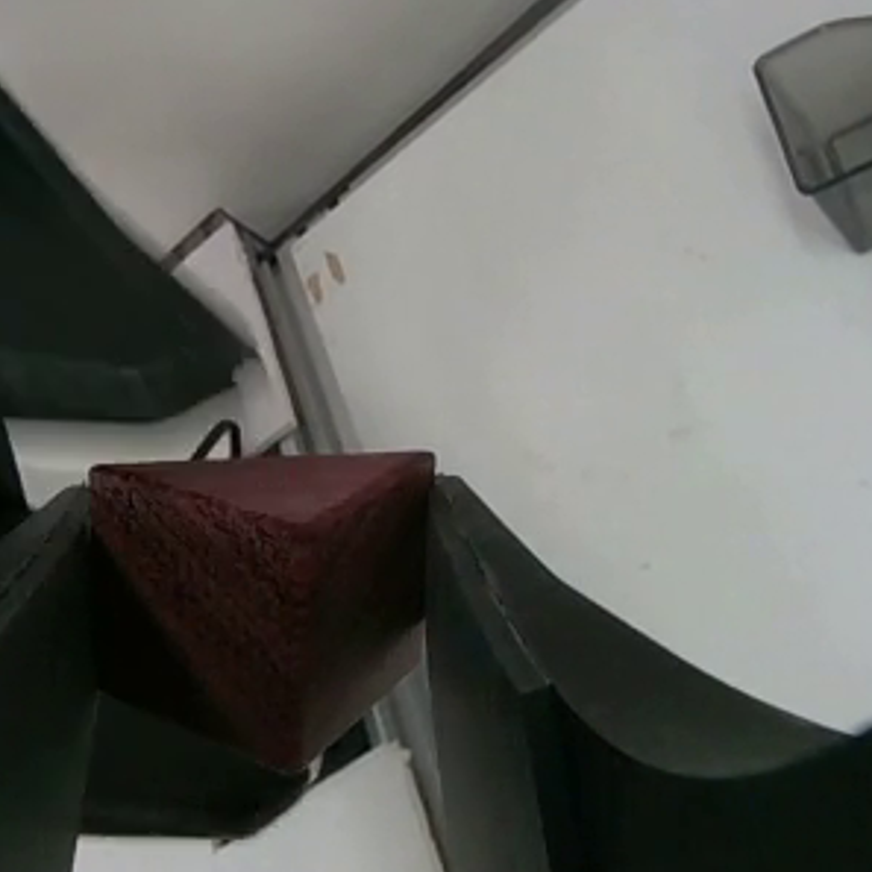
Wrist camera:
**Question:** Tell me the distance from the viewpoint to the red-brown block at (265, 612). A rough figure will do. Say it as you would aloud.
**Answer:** Five inches.

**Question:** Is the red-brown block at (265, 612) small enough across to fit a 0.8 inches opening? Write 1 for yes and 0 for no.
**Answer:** 0

